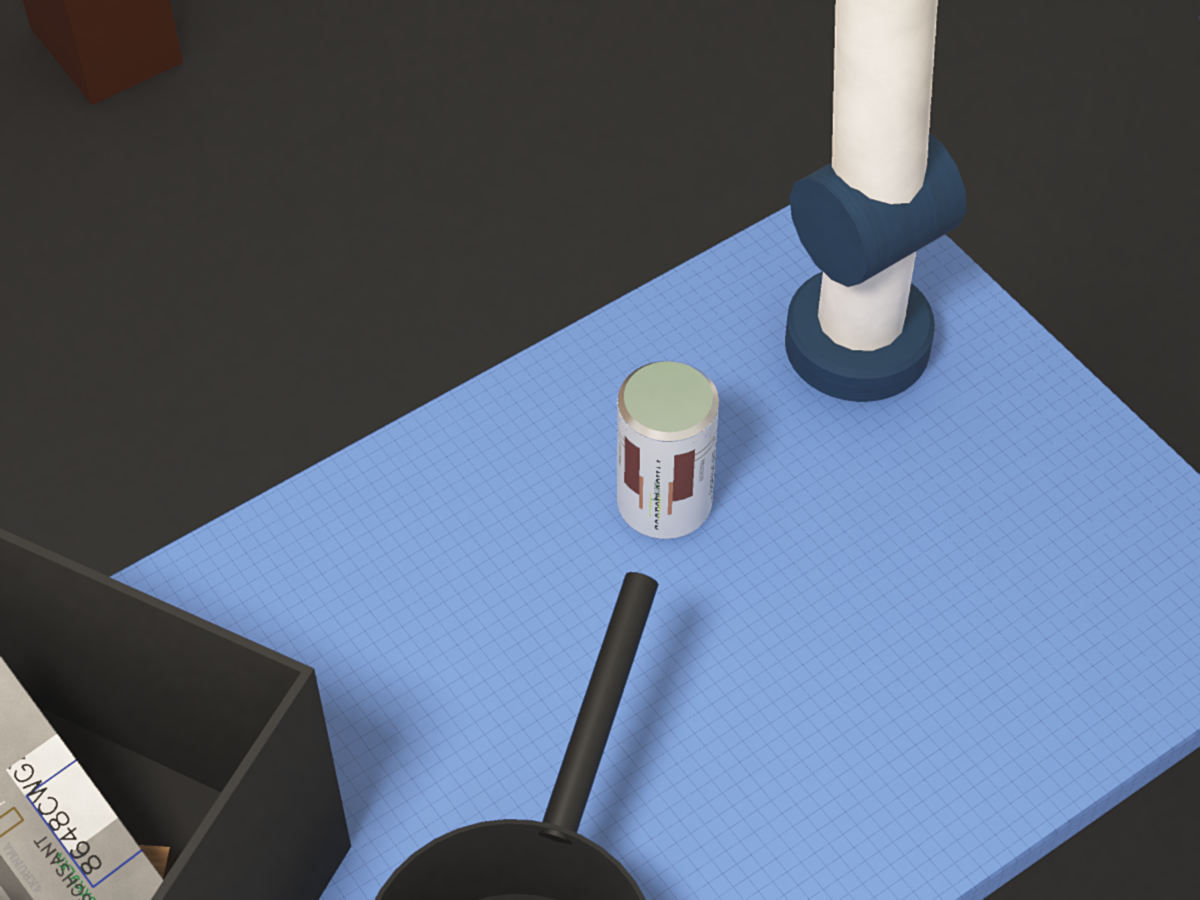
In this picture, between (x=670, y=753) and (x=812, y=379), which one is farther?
(x=812, y=379)

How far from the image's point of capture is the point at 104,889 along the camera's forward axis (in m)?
1.287

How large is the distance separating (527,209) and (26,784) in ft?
5.706

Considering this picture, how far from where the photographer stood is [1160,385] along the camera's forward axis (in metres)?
2.761

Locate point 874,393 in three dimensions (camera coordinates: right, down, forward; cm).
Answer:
(19.6, -4.0, 160.3)

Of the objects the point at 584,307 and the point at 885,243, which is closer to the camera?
the point at 885,243

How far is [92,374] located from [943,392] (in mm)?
1450

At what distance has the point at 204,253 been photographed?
2891 mm

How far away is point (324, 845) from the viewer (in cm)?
136.1

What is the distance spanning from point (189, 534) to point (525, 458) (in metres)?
0.239

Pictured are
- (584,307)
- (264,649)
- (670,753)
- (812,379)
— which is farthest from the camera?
(584,307)

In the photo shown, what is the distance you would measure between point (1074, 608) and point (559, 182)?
1565 millimetres

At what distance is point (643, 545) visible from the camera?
1.543m

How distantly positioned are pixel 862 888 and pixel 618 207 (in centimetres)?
165.6

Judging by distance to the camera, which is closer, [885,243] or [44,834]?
[44,834]

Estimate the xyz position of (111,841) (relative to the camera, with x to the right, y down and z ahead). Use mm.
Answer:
(-282, 226, 1299)

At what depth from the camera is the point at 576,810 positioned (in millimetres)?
1321

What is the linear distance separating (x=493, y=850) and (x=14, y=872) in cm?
27.6

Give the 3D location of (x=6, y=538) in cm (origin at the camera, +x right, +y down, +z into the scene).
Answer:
(-33.8, 5.0, 128.3)

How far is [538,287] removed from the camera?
2.856m

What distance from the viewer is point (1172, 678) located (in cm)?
148.0

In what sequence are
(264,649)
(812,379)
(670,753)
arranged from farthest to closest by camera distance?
(812,379), (670,753), (264,649)

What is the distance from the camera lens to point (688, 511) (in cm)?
152.0
